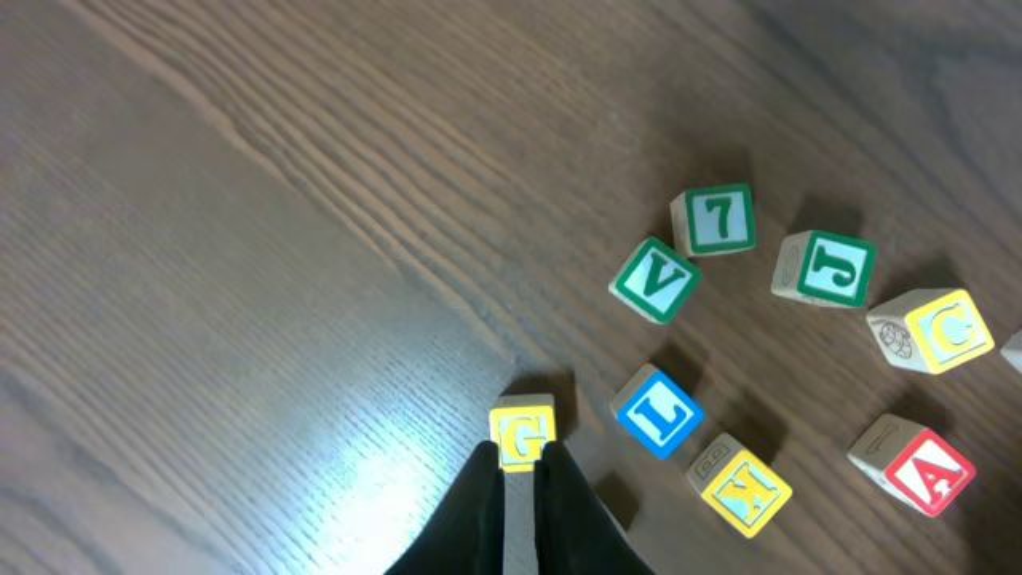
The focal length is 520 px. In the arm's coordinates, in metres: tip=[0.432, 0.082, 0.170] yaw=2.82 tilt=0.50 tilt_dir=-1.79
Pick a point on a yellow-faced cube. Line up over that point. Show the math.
Yellow-faced cube: pixel (522, 428)
Spot straight below the gripper: (530, 366)
Offset right in the image: about -0.002 m
Offset up in the image: about -0.025 m
Image right, in the arm's axes = (cos(yaw), sin(yaw)) = (cos(2.82), sin(2.82)) = (-0.949, 0.316)
Image up, in the arm's axes = (-sin(yaw), cos(yaw)) = (-0.316, -0.949)
Move = offset right * image right + offset up * image up = -0.002 * (-0.949, 0.316) + (-0.025) * (-0.316, -0.949) = (0.010, 0.023) m
New position = tip + move = (0.432, 0.082) + (0.010, 0.023) = (0.442, 0.105) m
Length of the move = sqrt(0.010^2 + 0.023^2) = 0.025 m
Lined up before the move (within 0.02 m)? 0.025 >= 0.02, so no
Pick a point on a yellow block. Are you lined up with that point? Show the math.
Yellow block: pixel (949, 333)
Spot straight below the gripper: (530, 366)
Offset right in the image: about 0.187 m
Offset up in the image: about 0.022 m
Image right, in the arm's axes = (cos(yaw), sin(yaw)) = (cos(2.82), sin(2.82)) = (-0.949, 0.316)
Image up, in the arm's axes = (-sin(yaw), cos(yaw)) = (-0.316, -0.949)
Move = offset right * image right + offset up * image up = 0.187 * (-0.949, 0.316) + 0.022 * (-0.316, -0.949) = (-0.184, 0.038) m
New position = tip + move = (0.432, 0.082) + (-0.184, 0.038) = (0.248, 0.120) m
Length of the move = sqrt((-0.184)^2 + 0.038^2) = 0.188 m
Lined up (within 0.02 m)? 0.188 >= 0.02, so no
